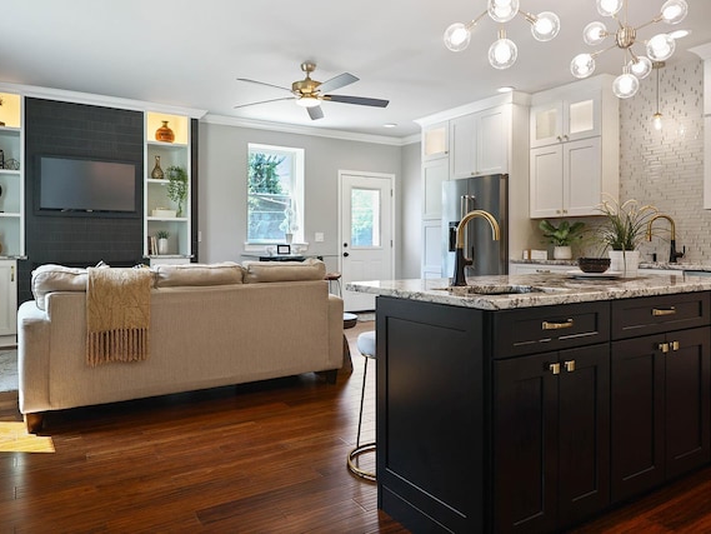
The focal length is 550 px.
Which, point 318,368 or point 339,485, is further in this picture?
point 318,368

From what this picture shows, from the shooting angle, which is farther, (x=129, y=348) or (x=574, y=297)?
(x=129, y=348)

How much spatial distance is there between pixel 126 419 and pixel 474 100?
4.82m

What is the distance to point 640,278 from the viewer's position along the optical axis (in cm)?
271

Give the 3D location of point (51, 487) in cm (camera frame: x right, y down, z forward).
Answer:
(-127, 92, 229)

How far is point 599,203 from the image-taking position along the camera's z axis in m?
5.34

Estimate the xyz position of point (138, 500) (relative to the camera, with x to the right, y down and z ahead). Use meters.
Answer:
(-0.86, 0.93, 2.18)

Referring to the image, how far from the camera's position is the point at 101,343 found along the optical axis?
3.09m

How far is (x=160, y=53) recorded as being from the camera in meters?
4.67

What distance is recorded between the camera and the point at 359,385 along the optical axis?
13.1 feet

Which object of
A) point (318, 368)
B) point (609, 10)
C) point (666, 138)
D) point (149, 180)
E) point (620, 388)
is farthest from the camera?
point (149, 180)

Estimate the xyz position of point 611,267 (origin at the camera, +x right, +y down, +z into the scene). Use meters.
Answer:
(1.34, 0.00, 2.88)

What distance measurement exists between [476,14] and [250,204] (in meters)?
4.24

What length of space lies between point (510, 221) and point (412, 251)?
2.64 m

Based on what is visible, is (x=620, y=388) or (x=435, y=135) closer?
(x=620, y=388)

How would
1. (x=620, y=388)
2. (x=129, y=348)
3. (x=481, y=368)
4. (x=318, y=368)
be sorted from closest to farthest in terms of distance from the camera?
(x=481, y=368) → (x=620, y=388) → (x=129, y=348) → (x=318, y=368)

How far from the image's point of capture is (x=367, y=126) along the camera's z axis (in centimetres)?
756

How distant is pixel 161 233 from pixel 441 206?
11.2 ft

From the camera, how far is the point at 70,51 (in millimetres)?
4641

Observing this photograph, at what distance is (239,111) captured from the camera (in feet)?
22.0

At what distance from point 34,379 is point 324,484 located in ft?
5.67

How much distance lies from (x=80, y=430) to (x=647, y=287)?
114 inches

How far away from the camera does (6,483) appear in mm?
2320
